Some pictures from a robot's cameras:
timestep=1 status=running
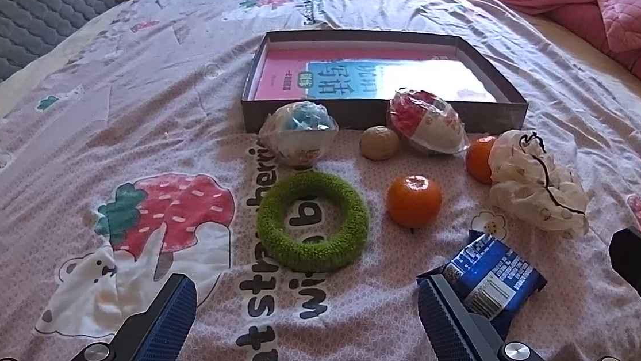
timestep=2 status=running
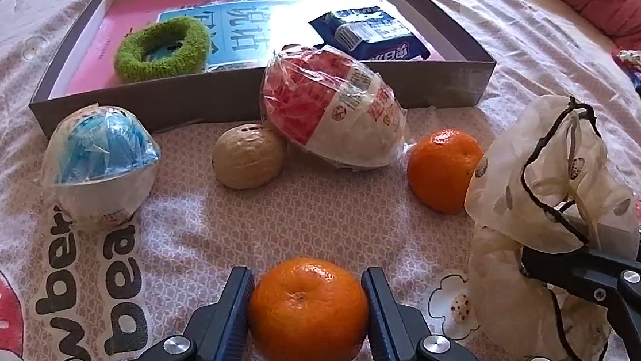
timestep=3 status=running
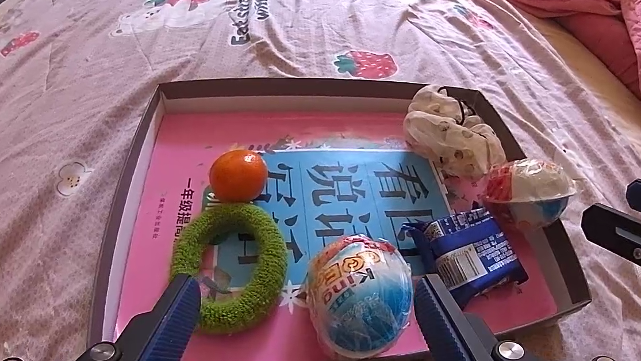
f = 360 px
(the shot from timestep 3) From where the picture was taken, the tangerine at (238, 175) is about 221 millimeters away.
